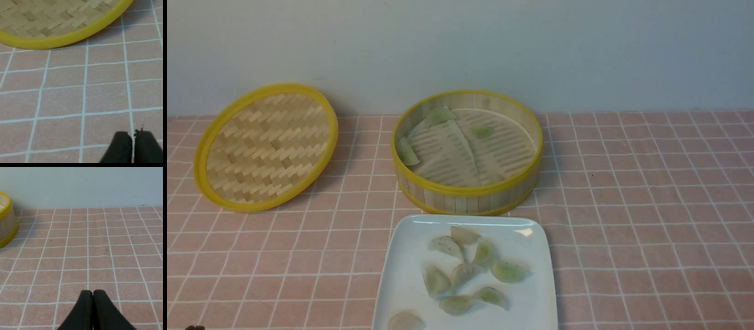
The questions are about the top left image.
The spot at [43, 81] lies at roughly 360 mm from the camera.
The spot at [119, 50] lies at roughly 383 mm from the camera.
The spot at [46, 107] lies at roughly 330 mm from the camera.
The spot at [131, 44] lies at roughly 389 mm from the camera.
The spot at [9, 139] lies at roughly 307 mm from the camera.
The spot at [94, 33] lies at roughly 391 mm from the camera.
